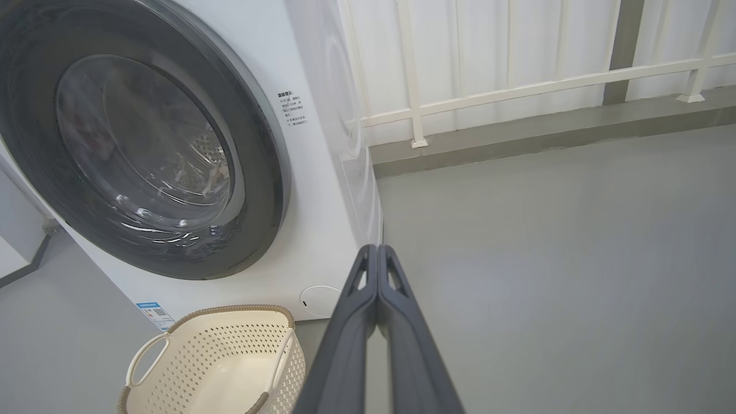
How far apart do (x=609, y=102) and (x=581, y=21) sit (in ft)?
1.147

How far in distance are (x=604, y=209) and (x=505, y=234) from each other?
26.7 centimetres

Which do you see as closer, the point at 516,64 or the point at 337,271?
the point at 337,271

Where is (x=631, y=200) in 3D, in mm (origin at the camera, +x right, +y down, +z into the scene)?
(692, -14, 714)

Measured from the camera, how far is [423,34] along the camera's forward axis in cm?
101.3

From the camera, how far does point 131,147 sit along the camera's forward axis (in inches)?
18.48

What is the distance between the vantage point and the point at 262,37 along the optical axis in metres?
0.343

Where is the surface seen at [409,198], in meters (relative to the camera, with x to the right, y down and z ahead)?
(0.146, -0.024, 0.978)

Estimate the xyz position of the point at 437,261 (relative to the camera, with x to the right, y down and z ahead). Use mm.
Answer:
(172, 138, 690)

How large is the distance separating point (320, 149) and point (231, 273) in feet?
0.942

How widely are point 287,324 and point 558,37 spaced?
1.265 meters

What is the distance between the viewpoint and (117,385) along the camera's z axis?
599mm

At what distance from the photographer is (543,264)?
0.612m

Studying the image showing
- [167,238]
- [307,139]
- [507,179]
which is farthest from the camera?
[507,179]

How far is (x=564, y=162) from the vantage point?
0.952 m

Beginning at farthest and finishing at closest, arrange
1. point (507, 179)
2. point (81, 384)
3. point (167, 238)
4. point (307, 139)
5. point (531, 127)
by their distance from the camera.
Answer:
point (531, 127) > point (507, 179) > point (81, 384) > point (167, 238) > point (307, 139)

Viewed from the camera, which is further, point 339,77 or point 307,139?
point 339,77

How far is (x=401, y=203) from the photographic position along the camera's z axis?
0.970m

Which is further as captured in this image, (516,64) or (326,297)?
(516,64)

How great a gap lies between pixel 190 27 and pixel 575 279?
764mm

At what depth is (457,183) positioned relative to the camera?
996mm

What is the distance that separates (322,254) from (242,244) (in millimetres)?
135

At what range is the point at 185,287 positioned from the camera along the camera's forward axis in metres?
0.590
